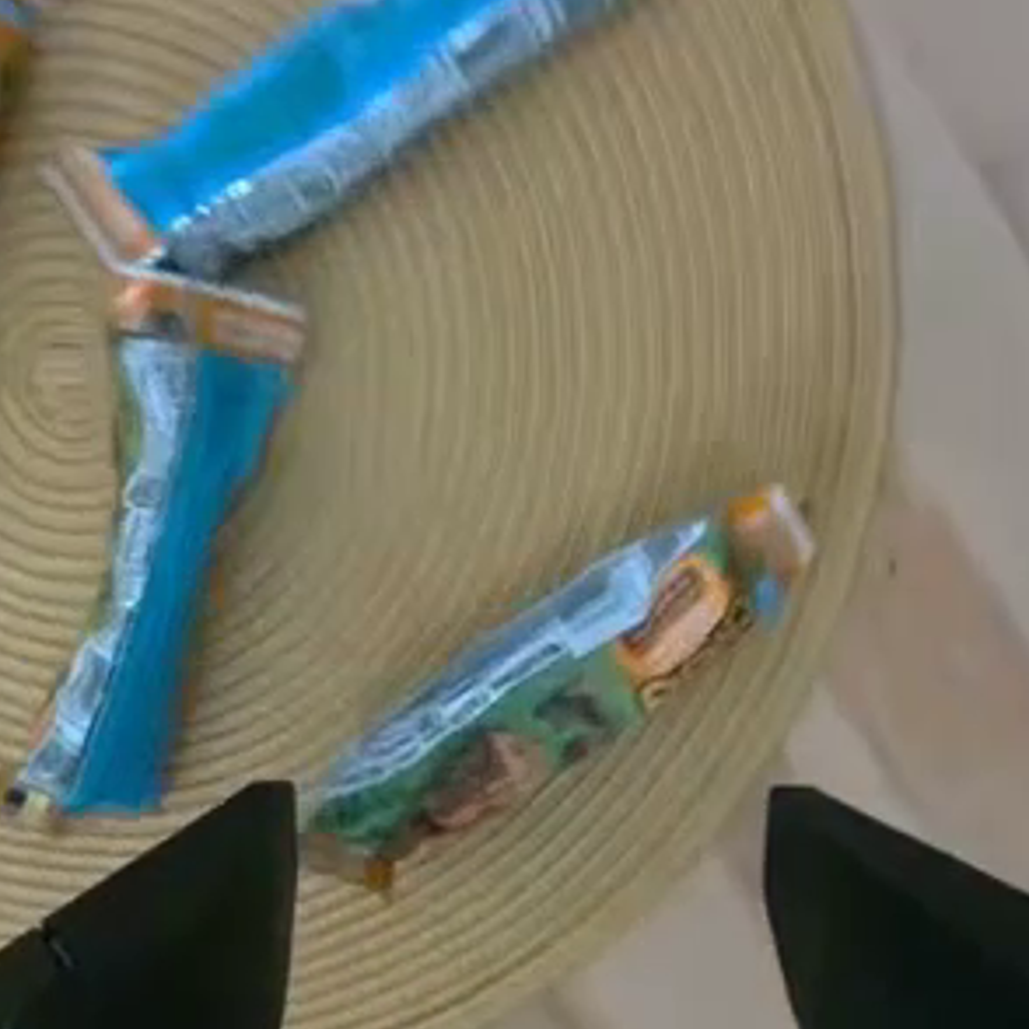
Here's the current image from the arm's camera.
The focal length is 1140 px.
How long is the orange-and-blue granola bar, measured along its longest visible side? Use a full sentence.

The real-world length of the orange-and-blue granola bar comes to approximately 12.8 cm.

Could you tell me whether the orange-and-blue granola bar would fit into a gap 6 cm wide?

yes

